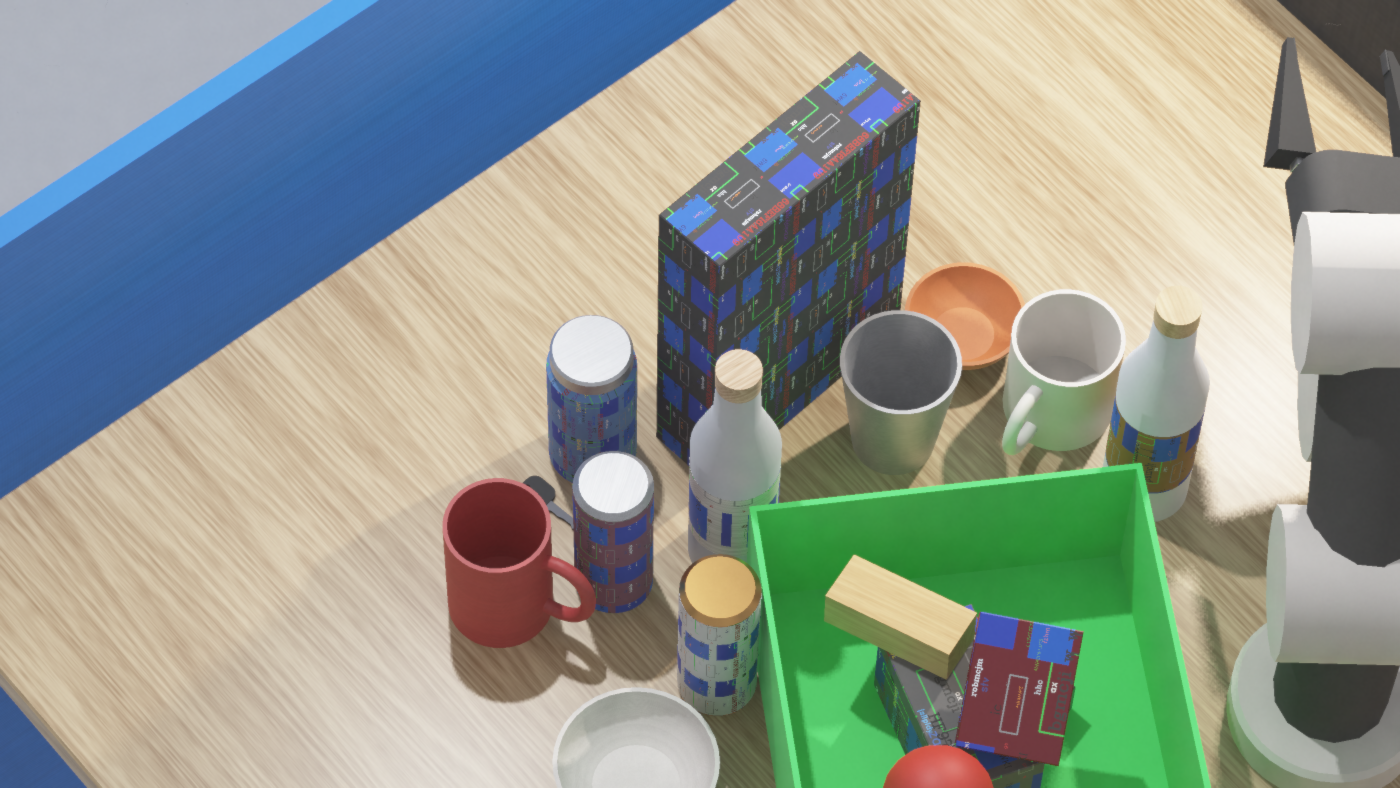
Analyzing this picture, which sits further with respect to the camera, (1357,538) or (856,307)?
(856,307)

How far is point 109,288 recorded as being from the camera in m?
3.12

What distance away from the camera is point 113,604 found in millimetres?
3044

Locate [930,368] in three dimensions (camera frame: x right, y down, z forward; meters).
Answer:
(0.157, -0.017, 3.082)

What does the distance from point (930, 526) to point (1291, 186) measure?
32.6cm

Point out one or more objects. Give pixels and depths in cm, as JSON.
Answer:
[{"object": "bottle", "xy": [731, 460], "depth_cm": 292.8}, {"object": "box", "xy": [1018, 688], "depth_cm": 288.2}]

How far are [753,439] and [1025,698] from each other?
24.2 centimetres

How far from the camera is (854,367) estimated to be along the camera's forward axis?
306.8 cm

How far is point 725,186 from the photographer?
2.89 meters

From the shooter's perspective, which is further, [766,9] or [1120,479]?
[766,9]

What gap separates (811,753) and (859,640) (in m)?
0.09

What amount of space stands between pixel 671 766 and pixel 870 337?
0.32 m

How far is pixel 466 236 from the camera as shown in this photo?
320.0 cm

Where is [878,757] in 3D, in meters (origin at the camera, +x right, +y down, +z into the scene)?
(0.118, 0.240, 2.990)

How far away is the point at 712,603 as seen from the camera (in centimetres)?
289.9

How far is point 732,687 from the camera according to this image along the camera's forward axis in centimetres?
297.1

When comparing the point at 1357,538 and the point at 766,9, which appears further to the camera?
the point at 766,9

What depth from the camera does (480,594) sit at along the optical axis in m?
2.97
